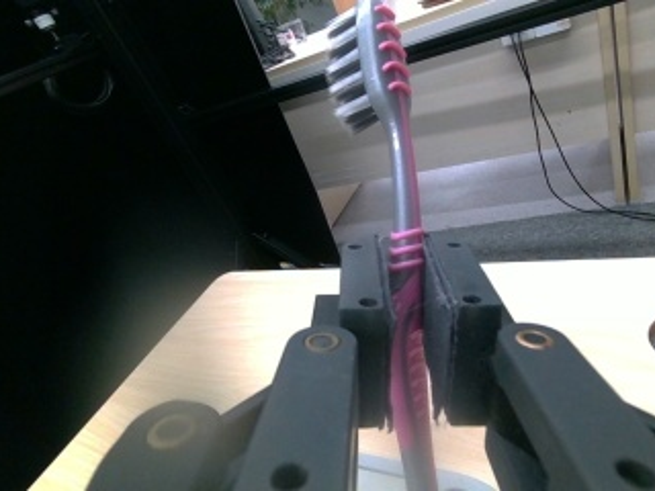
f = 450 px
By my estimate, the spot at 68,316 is 1.21 m from the camera.
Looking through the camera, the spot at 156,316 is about 1.40 m away.
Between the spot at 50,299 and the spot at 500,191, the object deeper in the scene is the spot at 500,191.
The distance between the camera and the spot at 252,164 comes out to 1.50 m.
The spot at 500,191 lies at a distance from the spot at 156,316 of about 1.30 m.
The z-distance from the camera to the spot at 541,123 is 1.30 m.
